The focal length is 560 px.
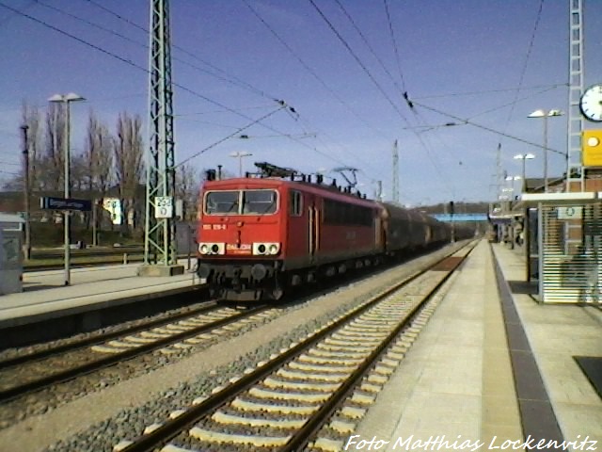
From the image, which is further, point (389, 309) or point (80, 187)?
point (80, 187)

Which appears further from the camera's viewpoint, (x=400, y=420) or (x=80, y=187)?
(x=80, y=187)

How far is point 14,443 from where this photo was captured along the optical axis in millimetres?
5496

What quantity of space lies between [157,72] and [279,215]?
797 centimetres

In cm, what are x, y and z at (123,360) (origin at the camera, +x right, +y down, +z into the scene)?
(-275, 208, 873)

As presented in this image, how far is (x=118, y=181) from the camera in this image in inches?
2411

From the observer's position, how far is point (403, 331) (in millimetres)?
10852

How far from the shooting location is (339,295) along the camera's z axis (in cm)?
1697

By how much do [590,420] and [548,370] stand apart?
6.28 feet

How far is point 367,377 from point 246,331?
4.04 metres

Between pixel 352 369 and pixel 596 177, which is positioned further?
pixel 596 177

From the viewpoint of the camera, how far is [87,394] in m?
7.11

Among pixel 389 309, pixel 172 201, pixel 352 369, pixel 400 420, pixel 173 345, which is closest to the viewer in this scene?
pixel 400 420

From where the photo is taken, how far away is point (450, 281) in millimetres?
21109

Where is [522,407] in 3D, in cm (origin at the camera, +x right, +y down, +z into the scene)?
(232, 190, 589)

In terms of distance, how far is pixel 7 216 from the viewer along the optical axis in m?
14.0

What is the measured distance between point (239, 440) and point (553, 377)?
411 centimetres

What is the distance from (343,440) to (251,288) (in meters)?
9.12

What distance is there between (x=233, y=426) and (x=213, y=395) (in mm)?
717

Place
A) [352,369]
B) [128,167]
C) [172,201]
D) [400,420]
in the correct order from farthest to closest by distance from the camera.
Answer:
[128,167] → [172,201] → [352,369] → [400,420]

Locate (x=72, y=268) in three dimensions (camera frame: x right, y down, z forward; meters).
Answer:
(-9.78, 1.83, 24.14)

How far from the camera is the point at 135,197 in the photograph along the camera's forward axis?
60812 millimetres

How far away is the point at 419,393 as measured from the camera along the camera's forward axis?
6.55 metres
